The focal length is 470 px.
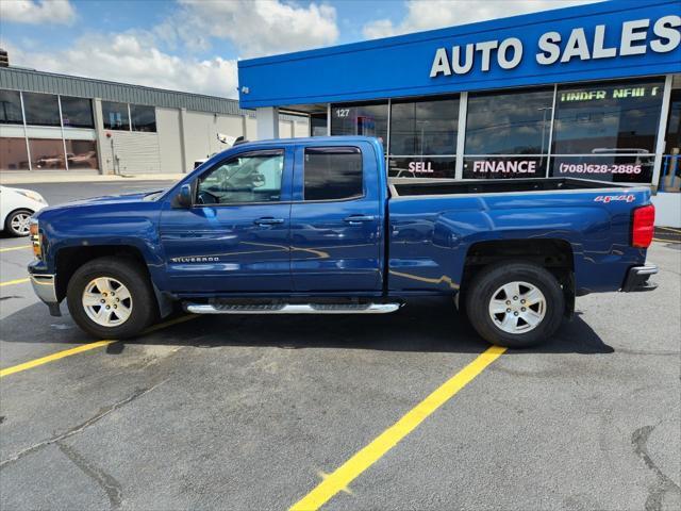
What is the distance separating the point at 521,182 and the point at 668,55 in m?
7.38

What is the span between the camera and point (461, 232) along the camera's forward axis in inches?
163

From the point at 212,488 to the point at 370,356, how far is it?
6.57 feet

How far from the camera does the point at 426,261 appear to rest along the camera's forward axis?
14.1 ft

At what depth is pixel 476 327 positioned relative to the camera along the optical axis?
4.41 m

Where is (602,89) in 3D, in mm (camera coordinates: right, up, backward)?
(6337, 3997, -11414)

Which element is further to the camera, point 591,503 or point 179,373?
point 179,373

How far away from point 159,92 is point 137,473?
134ft

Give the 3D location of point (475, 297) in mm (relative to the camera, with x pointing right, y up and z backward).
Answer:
(1234, -385, -4332)

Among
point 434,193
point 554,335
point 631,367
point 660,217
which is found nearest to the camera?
point 631,367

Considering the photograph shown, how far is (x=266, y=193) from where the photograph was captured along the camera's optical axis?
4.46m

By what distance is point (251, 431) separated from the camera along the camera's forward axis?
314 cm

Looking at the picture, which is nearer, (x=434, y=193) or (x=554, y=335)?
(x=554, y=335)

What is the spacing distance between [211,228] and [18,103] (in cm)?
3421

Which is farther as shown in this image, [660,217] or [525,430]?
[660,217]

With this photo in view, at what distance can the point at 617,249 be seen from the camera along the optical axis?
4098 mm

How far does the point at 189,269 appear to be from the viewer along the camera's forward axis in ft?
14.6

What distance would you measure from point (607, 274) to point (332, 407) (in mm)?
2693

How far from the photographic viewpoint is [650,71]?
10.4 metres

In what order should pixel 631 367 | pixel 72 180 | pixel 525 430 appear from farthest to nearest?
pixel 72 180, pixel 631 367, pixel 525 430

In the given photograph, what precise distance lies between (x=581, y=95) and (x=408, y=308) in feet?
30.0

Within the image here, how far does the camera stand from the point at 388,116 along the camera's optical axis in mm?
14477

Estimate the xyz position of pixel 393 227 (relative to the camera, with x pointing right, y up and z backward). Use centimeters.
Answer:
(47, 25, -422)
